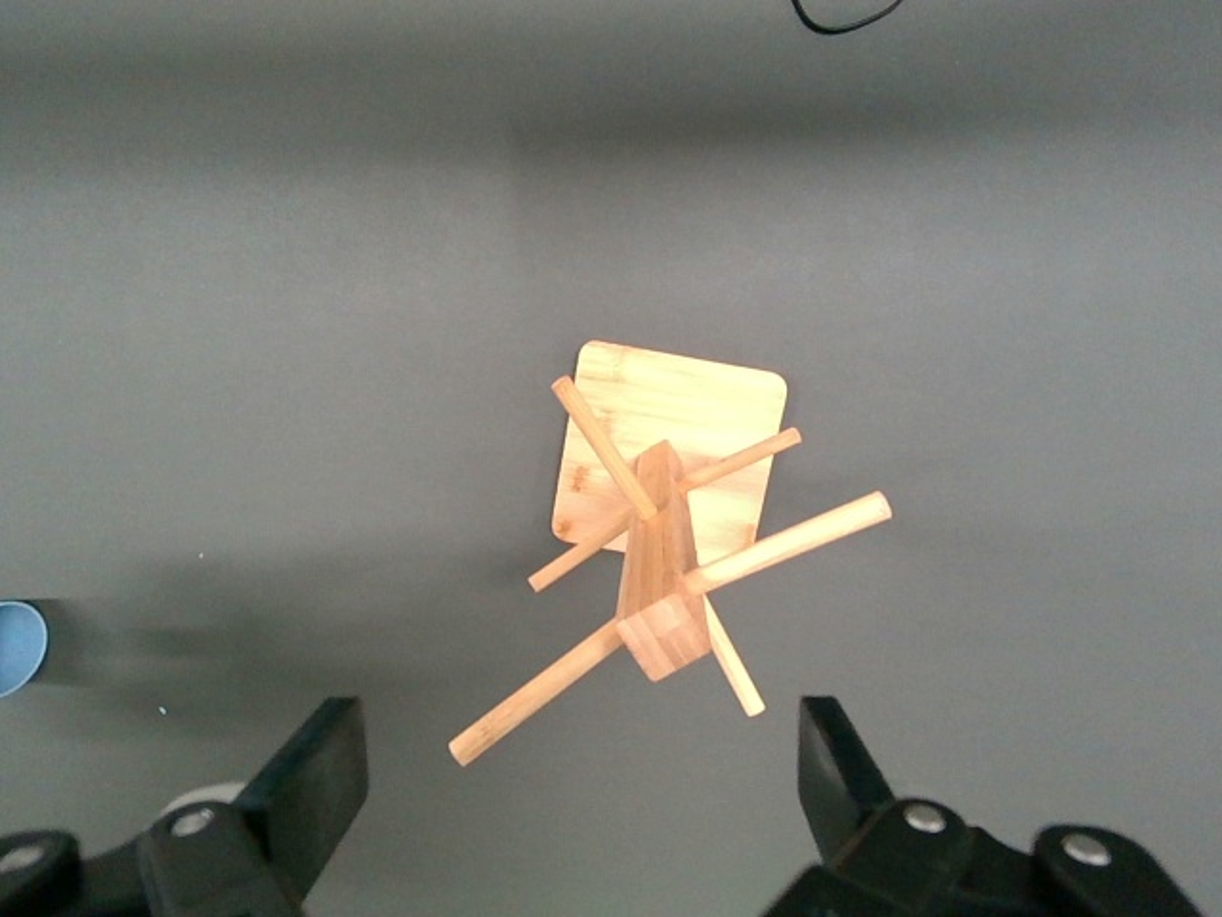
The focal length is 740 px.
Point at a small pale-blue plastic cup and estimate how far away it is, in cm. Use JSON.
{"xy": [23, 629], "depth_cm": 62.7}
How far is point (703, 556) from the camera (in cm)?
59.3
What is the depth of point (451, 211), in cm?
57.1
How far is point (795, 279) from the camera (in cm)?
56.5
